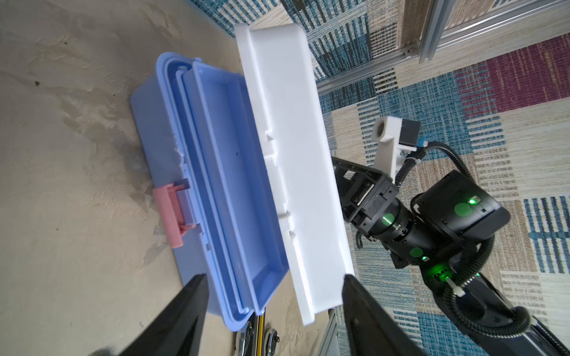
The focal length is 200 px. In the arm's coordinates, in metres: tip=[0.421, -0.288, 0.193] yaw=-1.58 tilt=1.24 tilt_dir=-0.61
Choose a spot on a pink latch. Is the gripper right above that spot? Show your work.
Pink latch: pixel (175, 226)
Spot straight below the gripper: (104, 280)
Gap right in the image ≈ 0.014 m
Gap up in the image ≈ 0.038 m
Image right, in the arm's axes = (cos(yaw), sin(yaw)) = (cos(-1.58), sin(-1.58)) = (-0.009, -1.000)
Image up, in the arm's axes = (-sin(yaw), cos(yaw)) = (1.000, -0.009)
Move = gap right × image right + gap up × image up = 0.014 × (-0.009, -1.000) + 0.038 × (1.000, -0.009) = (0.038, -0.014) m
Target = tip + move = (0.421, -0.288) + (0.038, -0.014) = (0.459, -0.302) m
Length of the move = √(0.038² + (-0.014)²) = 0.040 m
Lined up (within 0.02 m)? 0.040 ≥ 0.02, so no
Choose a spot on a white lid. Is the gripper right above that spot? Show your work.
White lid: pixel (274, 48)
Spot straight below the gripper: (104, 280)
Gap right in the image ≈ -0.001 m
Gap up in the image ≈ 0.154 m
Image right, in the arm's axes = (cos(yaw), sin(yaw)) = (cos(-1.58), sin(-1.58)) = (-0.009, -1.000)
Image up, in the arm's axes = (-sin(yaw), cos(yaw)) = (1.000, -0.009)
Move = gap right × image right + gap up × image up = -0.001 × (-0.009, -1.000) + 0.154 × (1.000, -0.009) = (0.154, 0.000) m
Target = tip + move = (0.421, -0.288) + (0.154, 0.000) = (0.575, -0.288) m
Length of the move = √(0.154² + 0.000²) = 0.154 m
Lined up (within 0.02 m)? 0.154 ≥ 0.02, so no
